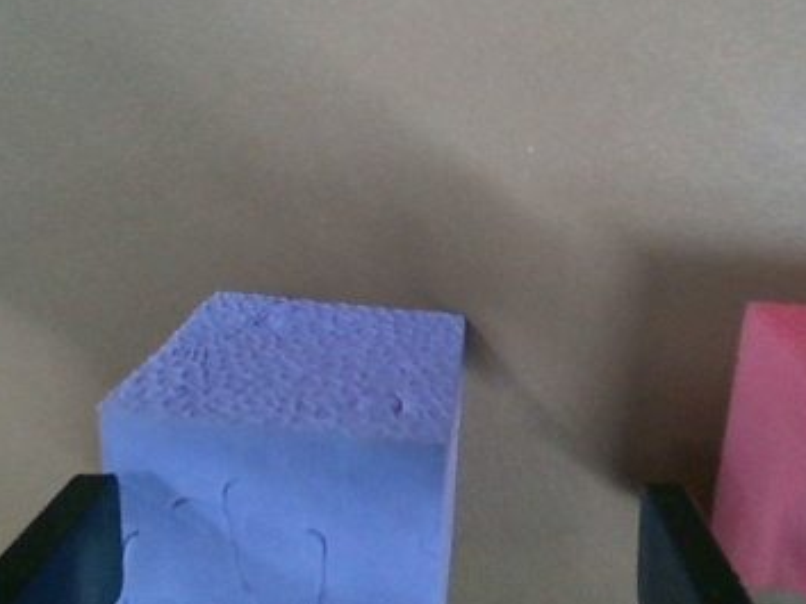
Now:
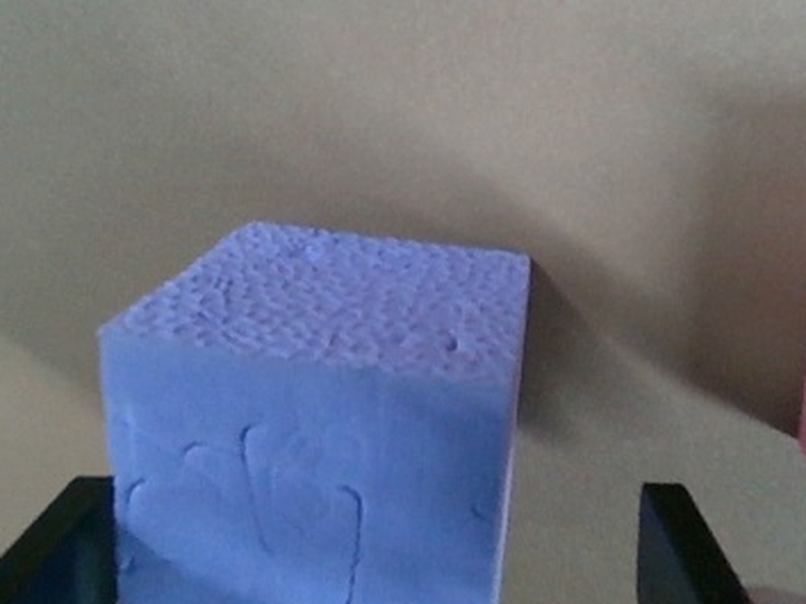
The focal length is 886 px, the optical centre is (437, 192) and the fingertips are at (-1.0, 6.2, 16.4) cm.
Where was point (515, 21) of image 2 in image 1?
[479, 181]
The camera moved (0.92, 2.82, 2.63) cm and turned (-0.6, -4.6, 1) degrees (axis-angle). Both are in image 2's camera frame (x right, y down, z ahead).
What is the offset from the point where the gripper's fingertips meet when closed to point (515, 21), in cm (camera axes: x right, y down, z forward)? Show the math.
Match in image 1: (479, 181)
Lens distortion: small
Without the rotation = (479, 181) rotated by (0.6, 4.6, -1) degrees = (550, 170)
Shift in y = 170 - 21 = 149 px
Pixels from centre = 170 - 192 = -22 px
Depth = (focal length · move down - pixels from centre · move ahead) / shift = (886 · 2.82 - (-22) · 2.63) / 149 = (2498.52 - (-57.86)) / 149 = 2556.38 / 149 = 17.2 cm
Right of the camera = (x - centre x) · depth / focal length = (515 - 437) · 17.2 / 886 = 1.5 cm
Down from the camera = (y - centre y) · depth / focal length = (21 - 192) · 17.2 / 886 = -3.3 cm
Offset = (right, down, depth) - fingertips = (1.5, -3.3, 17.2) - (-1.0, 6.2, 16.4) = (2.5, -9.5, 0.8) cm
Would the fingertips close on that exact spot? no
